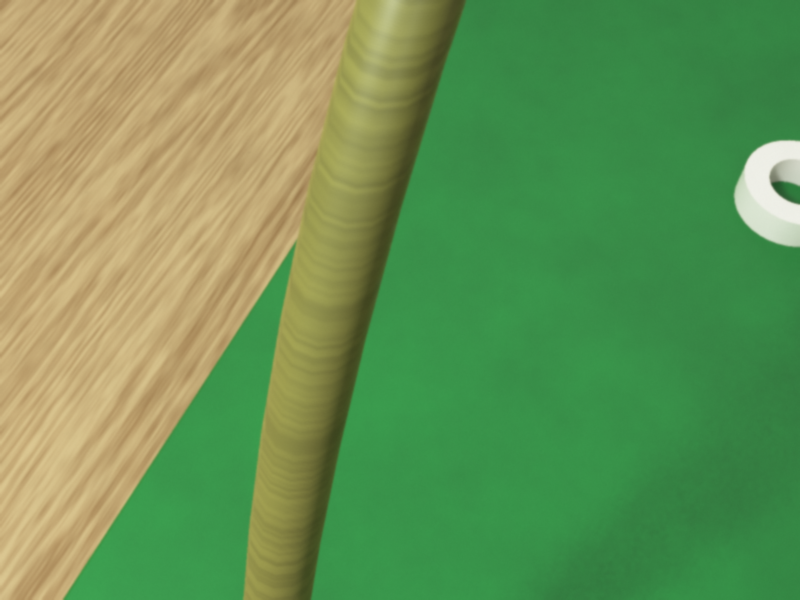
Query: Depth to point 792,150, please. A rough figure will do. Write numbers in words.
Result: sixty centimetres
Query: How much farther from the viewer is point 30,276 than point 762,147? A rough figure will do. Write numbers in words.
Result: seventy-seven centimetres
Query: How far from the camera would you say point 30,88 is? A rough figure will do. Write numbers in words.
Result: one hundred fifty-four centimetres
Query: I'd like the distance from the camera to point 731,318. A rough figure will do. Write numbers in words.
Result: fifty-seven centimetres
Query: Work out which of point 309,405 and point 295,551 is closer to the camera.
Result: point 309,405
Query: Taking depth into account, what's the distance between point 792,150 and point 295,551? A rough figure will do. Write numbers in words.
Result: forty-eight centimetres
